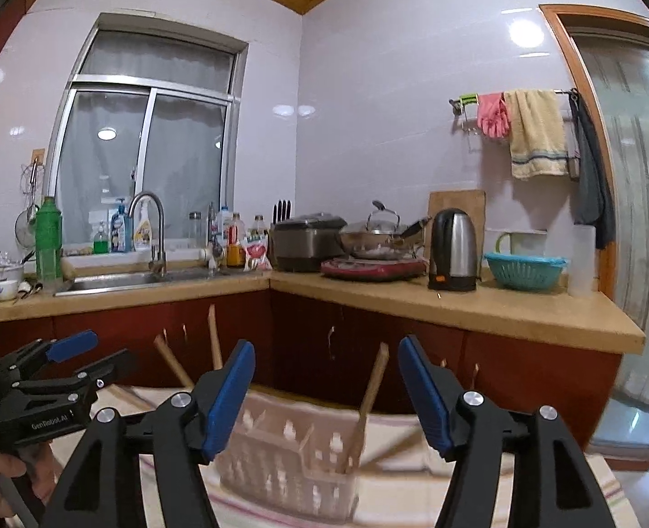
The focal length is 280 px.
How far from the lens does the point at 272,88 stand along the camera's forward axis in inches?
64.54

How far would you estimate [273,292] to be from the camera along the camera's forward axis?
3.398 feet

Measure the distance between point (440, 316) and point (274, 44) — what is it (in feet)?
7.04

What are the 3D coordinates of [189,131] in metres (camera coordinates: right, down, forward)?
(-0.846, -0.837, 1.455)

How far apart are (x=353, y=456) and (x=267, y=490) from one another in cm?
11.5

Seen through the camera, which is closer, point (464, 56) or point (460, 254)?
point (460, 254)

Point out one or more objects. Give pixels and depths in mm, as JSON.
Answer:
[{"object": "pale plastic utensil holder", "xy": [286, 456], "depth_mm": 220}]

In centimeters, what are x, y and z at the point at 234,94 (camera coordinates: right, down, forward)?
(-59.4, -113.3, 153.7)

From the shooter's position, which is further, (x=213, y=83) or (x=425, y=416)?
(x=213, y=83)

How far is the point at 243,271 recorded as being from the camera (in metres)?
1.20

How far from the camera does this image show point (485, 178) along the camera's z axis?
3.164 feet

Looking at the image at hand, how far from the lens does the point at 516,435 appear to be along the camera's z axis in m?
0.06

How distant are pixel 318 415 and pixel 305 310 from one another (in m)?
0.63

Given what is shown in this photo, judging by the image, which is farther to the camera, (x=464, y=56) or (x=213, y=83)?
(x=213, y=83)

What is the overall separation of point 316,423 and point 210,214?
1.28m

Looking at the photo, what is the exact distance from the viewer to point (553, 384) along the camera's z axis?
0.38 m

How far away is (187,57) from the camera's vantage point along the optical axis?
1359 millimetres

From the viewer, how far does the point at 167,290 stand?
2.492 feet
